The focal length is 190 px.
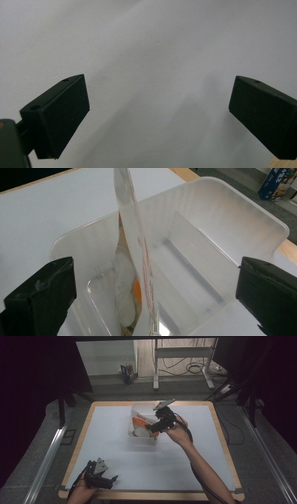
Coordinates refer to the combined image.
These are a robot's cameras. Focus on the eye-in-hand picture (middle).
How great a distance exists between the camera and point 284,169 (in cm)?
118.9

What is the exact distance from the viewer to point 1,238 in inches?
11.43

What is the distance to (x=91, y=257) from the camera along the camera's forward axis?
0.230 meters

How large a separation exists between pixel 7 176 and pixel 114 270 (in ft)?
1.716

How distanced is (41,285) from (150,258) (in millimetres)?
231

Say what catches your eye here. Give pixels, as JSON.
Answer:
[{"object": "clear plastic bin", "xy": [234, 219]}, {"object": "white-and-orange pouch", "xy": [137, 281]}]

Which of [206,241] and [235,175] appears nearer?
[206,241]

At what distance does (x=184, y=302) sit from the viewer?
0.826 ft

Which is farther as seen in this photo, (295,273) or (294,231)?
(294,231)

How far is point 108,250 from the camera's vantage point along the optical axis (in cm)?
24.1

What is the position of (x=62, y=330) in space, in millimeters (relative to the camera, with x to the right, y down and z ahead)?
(-104, 95, 220)

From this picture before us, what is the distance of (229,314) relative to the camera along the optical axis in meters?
0.246

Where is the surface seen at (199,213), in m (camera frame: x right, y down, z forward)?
(0.078, -0.059, 0.298)

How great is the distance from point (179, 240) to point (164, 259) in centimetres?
3.6

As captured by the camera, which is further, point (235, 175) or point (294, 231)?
point (235, 175)

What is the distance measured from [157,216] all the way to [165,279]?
8.8 centimetres

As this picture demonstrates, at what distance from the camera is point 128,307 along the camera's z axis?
0.581 ft

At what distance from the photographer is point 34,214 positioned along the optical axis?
0.324 meters
